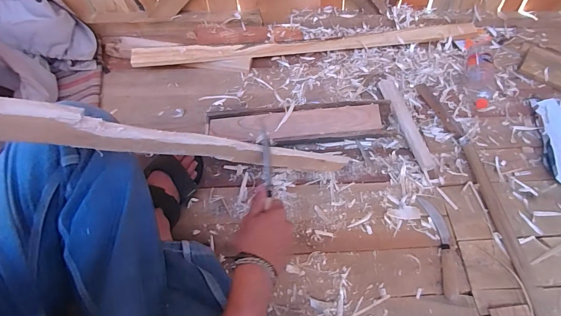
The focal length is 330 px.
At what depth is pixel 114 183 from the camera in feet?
1.614

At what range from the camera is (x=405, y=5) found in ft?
3.103

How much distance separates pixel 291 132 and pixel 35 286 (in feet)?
1.594

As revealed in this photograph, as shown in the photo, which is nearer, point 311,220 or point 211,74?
point 311,220

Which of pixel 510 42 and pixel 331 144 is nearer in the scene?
pixel 331 144

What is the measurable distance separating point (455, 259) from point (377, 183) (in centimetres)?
20.9

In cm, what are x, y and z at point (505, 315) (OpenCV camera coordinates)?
(40.0, 27.8, 56.9)

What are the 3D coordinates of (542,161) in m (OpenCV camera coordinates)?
(0.614, 0.008, 0.719)

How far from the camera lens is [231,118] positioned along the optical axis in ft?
2.446

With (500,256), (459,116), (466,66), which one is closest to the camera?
(500,256)

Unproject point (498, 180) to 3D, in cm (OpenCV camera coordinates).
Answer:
(49.5, 4.9, 70.8)

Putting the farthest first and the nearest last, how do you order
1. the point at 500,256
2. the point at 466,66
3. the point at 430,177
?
1. the point at 466,66
2. the point at 430,177
3. the point at 500,256

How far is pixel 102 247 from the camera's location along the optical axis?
0.476m

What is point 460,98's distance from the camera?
0.826m

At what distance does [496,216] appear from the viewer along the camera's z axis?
658 millimetres

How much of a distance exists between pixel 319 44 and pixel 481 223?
586mm

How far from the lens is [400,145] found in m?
0.754

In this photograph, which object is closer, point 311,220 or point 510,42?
point 311,220

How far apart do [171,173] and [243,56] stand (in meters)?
0.373

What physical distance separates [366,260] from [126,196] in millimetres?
436

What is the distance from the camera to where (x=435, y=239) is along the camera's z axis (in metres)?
0.644

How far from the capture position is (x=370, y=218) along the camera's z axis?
0.670 meters

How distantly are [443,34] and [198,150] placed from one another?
2.707 ft
